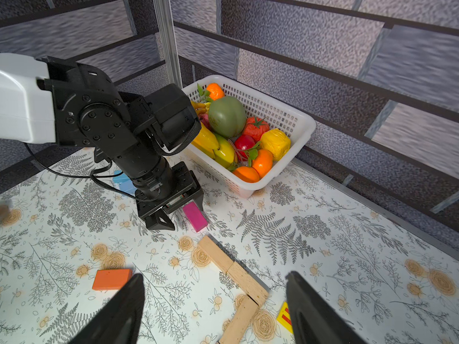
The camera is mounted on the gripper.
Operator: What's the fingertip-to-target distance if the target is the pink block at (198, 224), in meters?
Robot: It's 0.30 m.
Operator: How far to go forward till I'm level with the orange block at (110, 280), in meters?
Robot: 0.17 m from the fingertips.
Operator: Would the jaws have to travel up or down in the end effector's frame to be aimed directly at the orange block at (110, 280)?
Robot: In the gripper frame, pointing straight at the orange block at (110, 280) requires the gripper to move down.
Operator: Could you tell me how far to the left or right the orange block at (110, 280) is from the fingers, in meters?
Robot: Roughly 0.19 m left for the orange block at (110, 280).
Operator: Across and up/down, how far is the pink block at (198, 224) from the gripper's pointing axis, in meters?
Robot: To center the pink block at (198, 224) on the tool axis, the gripper moves 0.03 m left and 0.17 m down.
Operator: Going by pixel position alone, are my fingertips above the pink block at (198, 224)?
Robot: No.
